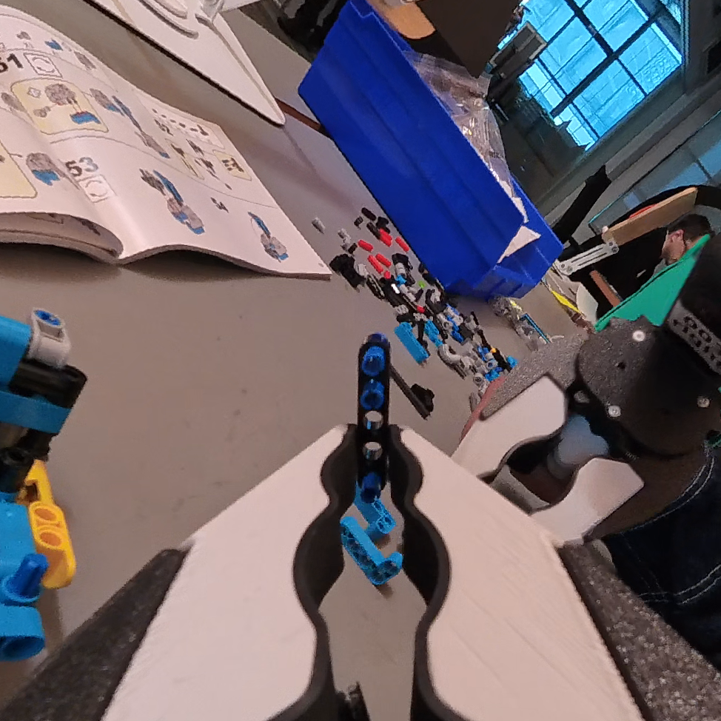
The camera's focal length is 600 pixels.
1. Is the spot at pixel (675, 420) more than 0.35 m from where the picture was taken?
nope
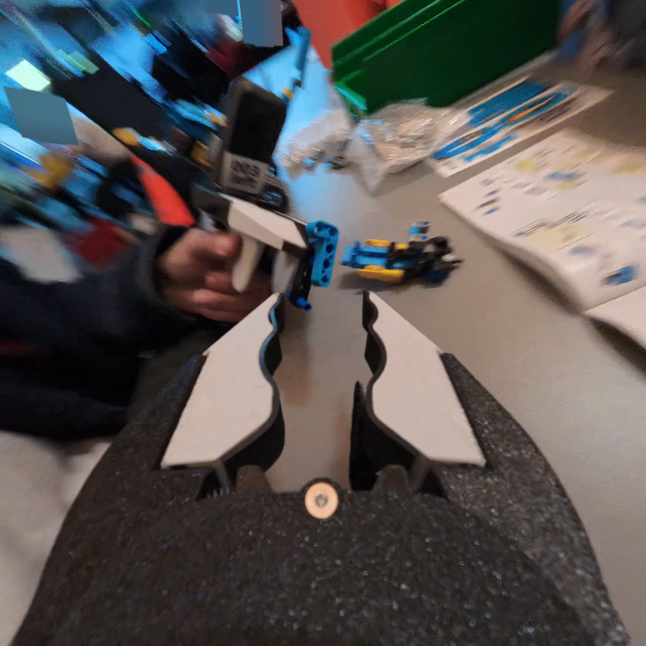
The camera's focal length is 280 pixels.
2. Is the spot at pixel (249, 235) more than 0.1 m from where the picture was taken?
yep
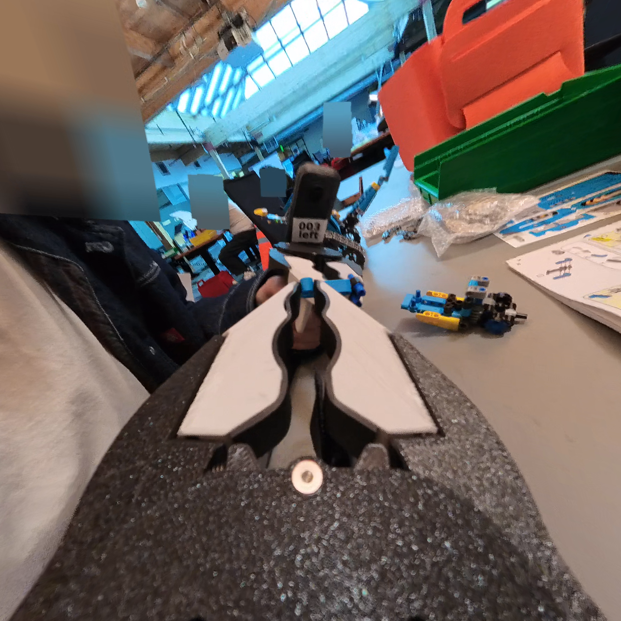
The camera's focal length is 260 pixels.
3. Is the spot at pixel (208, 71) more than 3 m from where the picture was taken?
yep
